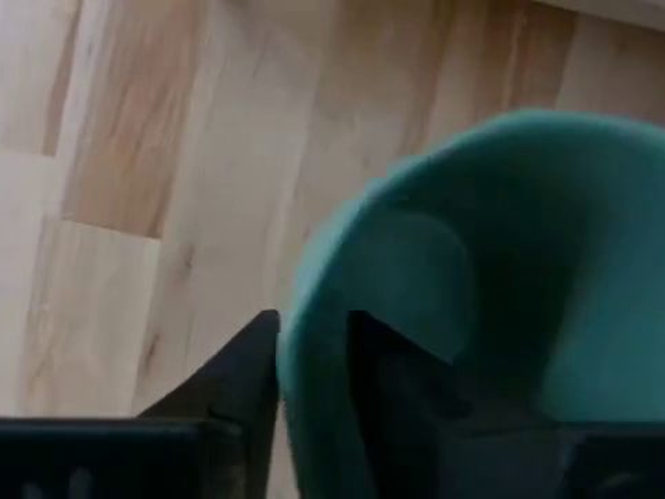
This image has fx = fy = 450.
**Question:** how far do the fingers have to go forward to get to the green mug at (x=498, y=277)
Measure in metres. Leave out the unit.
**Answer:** 0.037

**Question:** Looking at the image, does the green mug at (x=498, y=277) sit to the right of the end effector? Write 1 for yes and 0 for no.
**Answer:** 1

